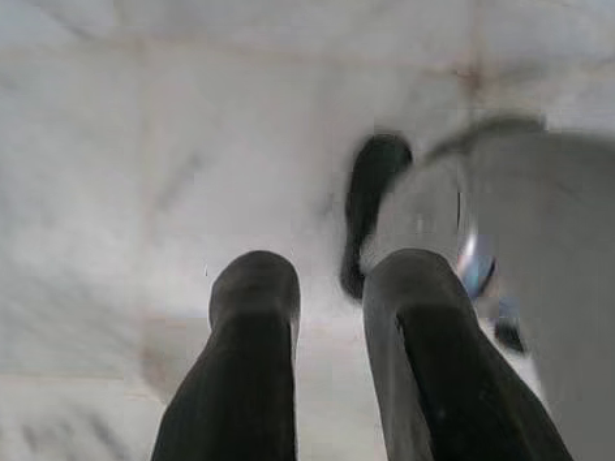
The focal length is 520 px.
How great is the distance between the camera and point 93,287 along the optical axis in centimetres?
61.9

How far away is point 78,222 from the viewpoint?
60.7 cm

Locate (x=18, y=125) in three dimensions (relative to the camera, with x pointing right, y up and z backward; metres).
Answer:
(-0.331, 0.120, -0.591)

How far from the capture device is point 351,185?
599 mm

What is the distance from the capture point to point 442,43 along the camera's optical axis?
1.908 feet

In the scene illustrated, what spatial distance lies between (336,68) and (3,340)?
0.524m

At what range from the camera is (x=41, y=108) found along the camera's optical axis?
0.588 meters

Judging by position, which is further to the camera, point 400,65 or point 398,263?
point 400,65

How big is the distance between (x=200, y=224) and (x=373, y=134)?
0.225 metres

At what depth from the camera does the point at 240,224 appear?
609 millimetres

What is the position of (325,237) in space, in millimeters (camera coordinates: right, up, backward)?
(21, -10, -613)

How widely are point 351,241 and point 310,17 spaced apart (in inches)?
9.92

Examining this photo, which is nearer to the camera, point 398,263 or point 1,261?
point 398,263

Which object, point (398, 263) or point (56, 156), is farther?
point (56, 156)

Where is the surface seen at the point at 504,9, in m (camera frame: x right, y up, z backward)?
(0.213, 0.237, -0.576)

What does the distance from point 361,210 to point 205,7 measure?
28.2 cm

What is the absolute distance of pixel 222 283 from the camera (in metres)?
0.094

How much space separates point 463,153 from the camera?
0.851ft

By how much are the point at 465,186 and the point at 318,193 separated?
0.361m

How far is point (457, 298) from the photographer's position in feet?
0.271

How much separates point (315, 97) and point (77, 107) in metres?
0.270
